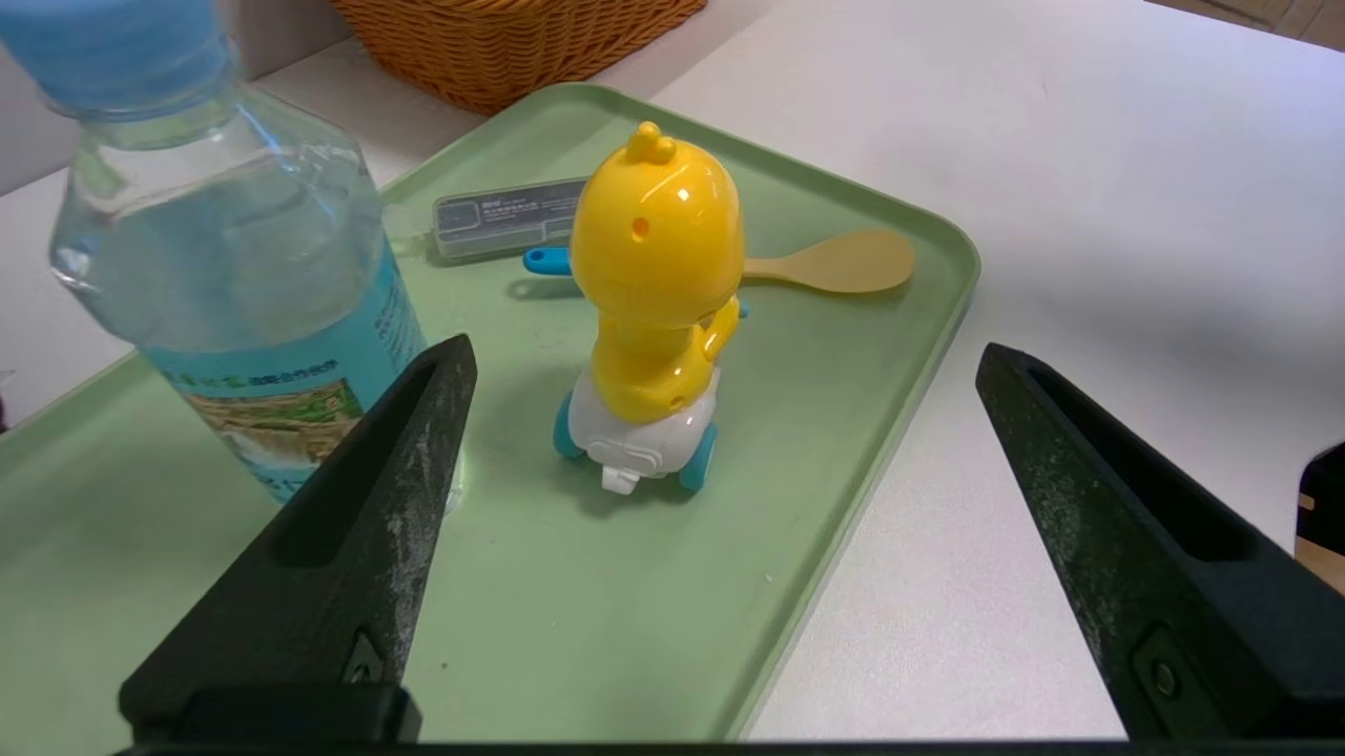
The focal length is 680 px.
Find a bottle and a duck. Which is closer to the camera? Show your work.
Bottle: pixel (230, 264), depth ≈ 13.7 cm
Duck: pixel (650, 284), depth ≈ 17.9 cm
Comparison: 13.7 < 17.9
Closer to the camera: bottle
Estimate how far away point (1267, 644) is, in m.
0.064
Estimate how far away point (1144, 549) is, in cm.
7.7
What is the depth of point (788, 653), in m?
0.214
